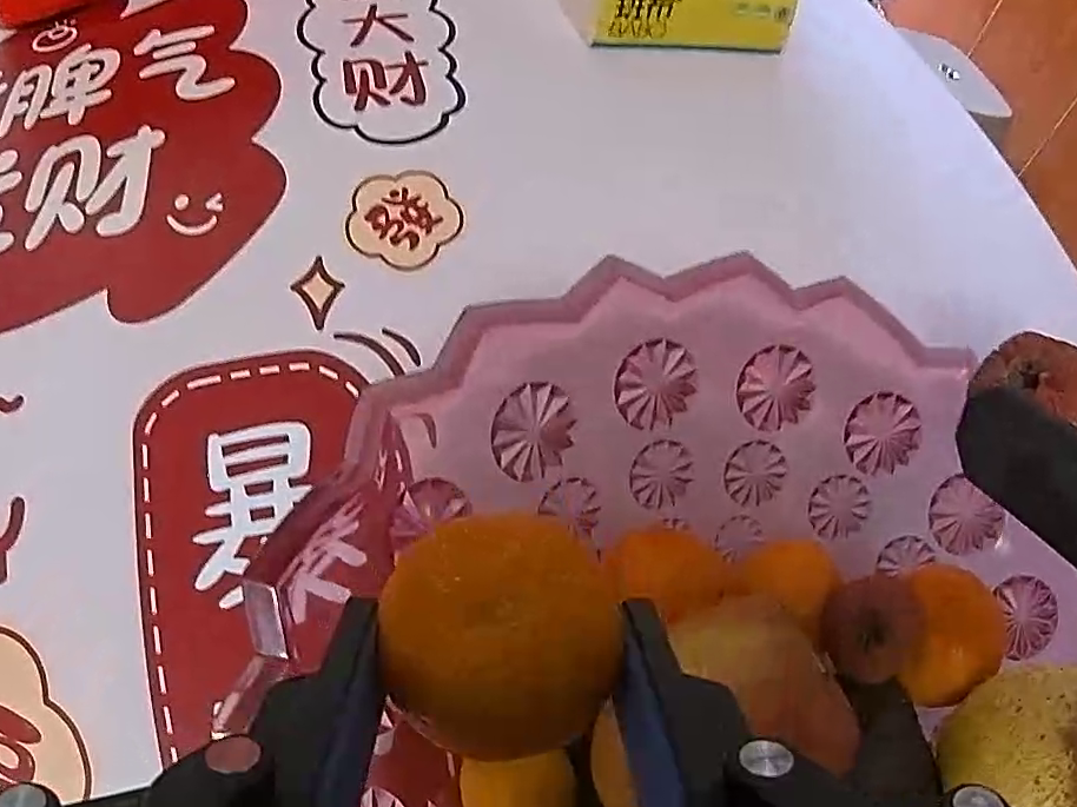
Let me know the depth of the yellow fruit at [522, 801].
The camera is 0.160 metres from the yellow fruit at [522, 801].
Judging by the image, how wide do you think the orange at [502, 626] is?
It's about 0.036 metres across.
nearer the camera? the pink tray or the orange at [502, 626]
The orange is nearer the lens.
In this picture, how far from the camera is the wrinkled red fruit at [869, 626]?
The wrinkled red fruit at [869, 626] sits about 0.176 metres away.
